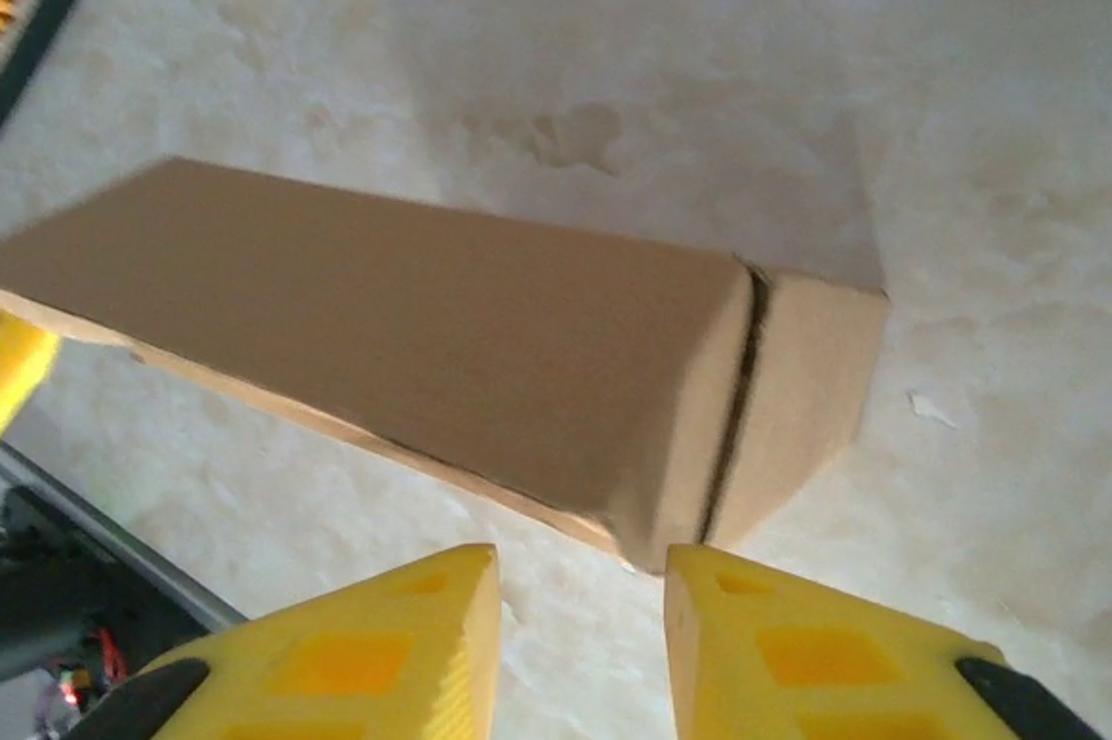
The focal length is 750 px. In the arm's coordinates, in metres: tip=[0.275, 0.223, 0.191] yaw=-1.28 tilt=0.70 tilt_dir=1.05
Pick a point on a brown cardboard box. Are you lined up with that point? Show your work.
Brown cardboard box: at (639, 393)
Spot straight below the gripper: (687, 519)
Offset right in the image ≈ 0.002 m
Offset up in the image ≈ 0.023 m
Image right, in the arm's axes = (cos(yaw), sin(yaw)) = (cos(-1.28), sin(-1.28)) = (0.287, -0.958)
Image up, in the arm's axes = (-sin(yaw), cos(yaw)) = (0.958, 0.287)
Move = offset right × image right + offset up × image up = 0.002 × (0.287, -0.958) + 0.023 × (0.958, 0.287) = (0.023, 0.005) m
Goal = tip + move = (0.275, 0.223) + (0.023, 0.005) = (0.298, 0.228) m
Length of the move = √(0.023² + 0.005²) = 0.024 m
Lined up (within 0.02 m)? 0.024 ≥ 0.02, so no
